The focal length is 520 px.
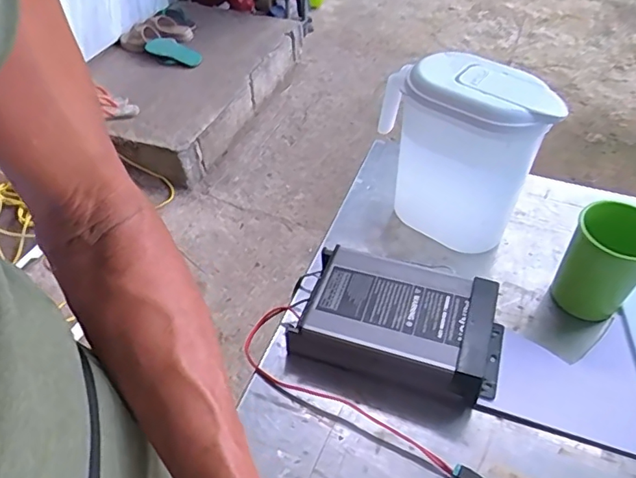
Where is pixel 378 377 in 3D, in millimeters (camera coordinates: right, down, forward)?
(55, 127, 476)

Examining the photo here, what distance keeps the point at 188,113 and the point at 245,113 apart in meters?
0.28

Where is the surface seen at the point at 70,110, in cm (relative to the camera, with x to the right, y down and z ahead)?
(-11.7, -6.1, 24.6)

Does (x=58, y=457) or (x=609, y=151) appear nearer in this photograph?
(x=58, y=457)

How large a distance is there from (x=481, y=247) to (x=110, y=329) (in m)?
0.41

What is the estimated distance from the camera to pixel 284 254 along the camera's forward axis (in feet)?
5.19

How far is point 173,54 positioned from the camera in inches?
81.02

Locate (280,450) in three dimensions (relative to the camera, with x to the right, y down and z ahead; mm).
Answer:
(-31, 178, 437)

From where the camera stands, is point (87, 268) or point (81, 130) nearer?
point (81, 130)

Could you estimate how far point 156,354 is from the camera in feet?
0.98

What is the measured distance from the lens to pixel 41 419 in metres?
0.23

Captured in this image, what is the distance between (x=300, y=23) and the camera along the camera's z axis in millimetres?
2410

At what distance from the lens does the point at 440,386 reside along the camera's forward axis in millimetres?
449

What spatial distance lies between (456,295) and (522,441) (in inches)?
5.28

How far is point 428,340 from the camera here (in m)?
0.45

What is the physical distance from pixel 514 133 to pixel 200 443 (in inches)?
13.94

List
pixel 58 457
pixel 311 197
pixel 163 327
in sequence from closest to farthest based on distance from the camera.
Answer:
pixel 58 457, pixel 163 327, pixel 311 197

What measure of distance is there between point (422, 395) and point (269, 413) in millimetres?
140

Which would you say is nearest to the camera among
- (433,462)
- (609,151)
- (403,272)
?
(433,462)

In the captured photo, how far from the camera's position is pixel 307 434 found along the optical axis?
44.6cm

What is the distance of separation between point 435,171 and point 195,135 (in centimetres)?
133.0

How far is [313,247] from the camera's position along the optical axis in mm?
1592

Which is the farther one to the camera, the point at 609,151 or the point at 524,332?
the point at 609,151
